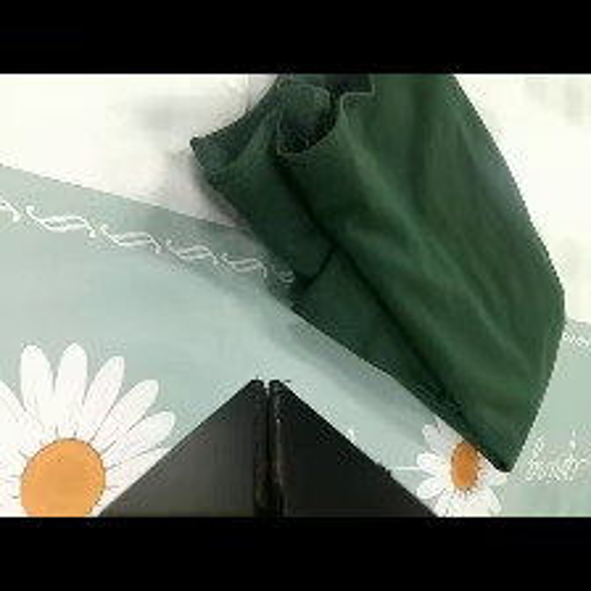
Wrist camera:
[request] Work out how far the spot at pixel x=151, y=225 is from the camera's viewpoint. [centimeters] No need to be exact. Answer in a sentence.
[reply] The spot at pixel x=151, y=225 is at a depth of 31 cm.
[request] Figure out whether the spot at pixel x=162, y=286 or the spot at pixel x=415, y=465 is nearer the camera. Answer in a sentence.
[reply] Checking the spot at pixel x=415, y=465 against the spot at pixel x=162, y=286, the one with less depth is the spot at pixel x=162, y=286.
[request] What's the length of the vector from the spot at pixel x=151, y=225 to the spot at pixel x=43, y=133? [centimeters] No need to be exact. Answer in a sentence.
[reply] The spot at pixel x=151, y=225 and the spot at pixel x=43, y=133 are 6 cm apart.
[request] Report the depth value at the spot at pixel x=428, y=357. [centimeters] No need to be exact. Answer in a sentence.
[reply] The spot at pixel x=428, y=357 sits 42 cm from the camera.
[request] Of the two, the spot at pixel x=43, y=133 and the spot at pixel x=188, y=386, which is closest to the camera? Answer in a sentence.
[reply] Of the spot at pixel x=43, y=133 and the spot at pixel x=188, y=386, the one in front from the camera's view is the spot at pixel x=43, y=133.
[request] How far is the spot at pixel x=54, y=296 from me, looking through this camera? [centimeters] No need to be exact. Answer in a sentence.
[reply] The z-distance from the camera to the spot at pixel x=54, y=296 is 28 cm.
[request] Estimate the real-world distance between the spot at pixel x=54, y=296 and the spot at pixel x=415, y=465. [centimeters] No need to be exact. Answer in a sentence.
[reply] The Euclidean distance from the spot at pixel x=54, y=296 to the spot at pixel x=415, y=465 measures 28 cm.
